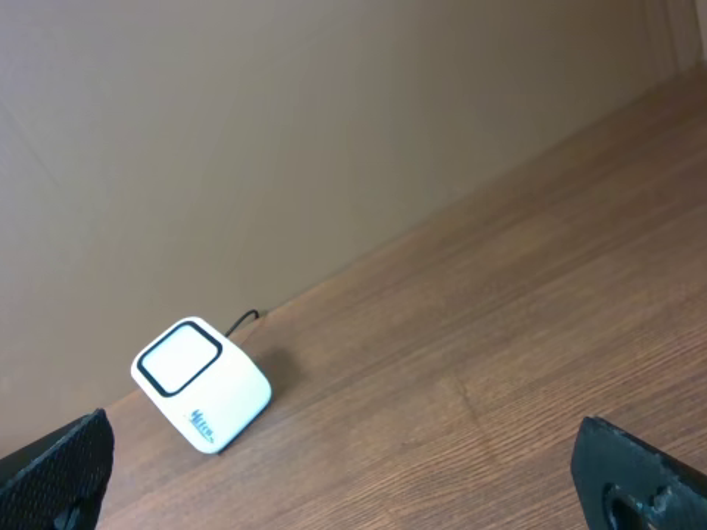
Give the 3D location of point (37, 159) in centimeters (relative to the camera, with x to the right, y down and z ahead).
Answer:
(-35.9, -12.0, 53.0)

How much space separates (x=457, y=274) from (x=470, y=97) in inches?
9.39

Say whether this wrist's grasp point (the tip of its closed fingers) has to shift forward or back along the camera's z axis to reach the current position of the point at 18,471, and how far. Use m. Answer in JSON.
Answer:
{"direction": "back", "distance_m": 0.027}

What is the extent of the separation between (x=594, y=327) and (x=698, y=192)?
172 millimetres

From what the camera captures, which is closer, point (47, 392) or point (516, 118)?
point (516, 118)

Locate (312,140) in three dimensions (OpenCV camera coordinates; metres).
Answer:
(-0.049, -0.150, 0.573)

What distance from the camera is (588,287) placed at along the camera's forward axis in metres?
0.374

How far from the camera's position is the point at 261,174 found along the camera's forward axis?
57.9 cm

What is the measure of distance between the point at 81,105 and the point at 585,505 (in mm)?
591

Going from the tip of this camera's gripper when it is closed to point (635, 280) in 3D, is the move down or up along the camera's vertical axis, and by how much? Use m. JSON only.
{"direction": "up", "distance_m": 0.023}

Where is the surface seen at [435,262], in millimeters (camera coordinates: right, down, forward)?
(90, -2, 530)

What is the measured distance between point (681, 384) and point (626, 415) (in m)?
0.035

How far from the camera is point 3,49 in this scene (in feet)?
1.589

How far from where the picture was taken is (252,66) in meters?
0.531

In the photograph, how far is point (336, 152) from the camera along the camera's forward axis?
0.584 meters

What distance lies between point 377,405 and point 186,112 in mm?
387

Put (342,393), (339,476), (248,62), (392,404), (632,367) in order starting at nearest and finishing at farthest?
(632,367)
(339,476)
(392,404)
(342,393)
(248,62)

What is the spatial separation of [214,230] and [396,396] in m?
0.334

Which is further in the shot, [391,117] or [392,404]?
[391,117]

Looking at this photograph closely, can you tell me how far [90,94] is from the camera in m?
0.514

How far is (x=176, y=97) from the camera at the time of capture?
530mm

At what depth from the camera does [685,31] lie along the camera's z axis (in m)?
0.596

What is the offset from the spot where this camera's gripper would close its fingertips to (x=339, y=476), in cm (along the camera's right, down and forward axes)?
(-0.8, 11.7, 24.8)

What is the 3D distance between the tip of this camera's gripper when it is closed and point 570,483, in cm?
21.7

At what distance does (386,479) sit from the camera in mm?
320

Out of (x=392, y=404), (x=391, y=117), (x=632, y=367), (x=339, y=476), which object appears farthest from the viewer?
(x=391, y=117)
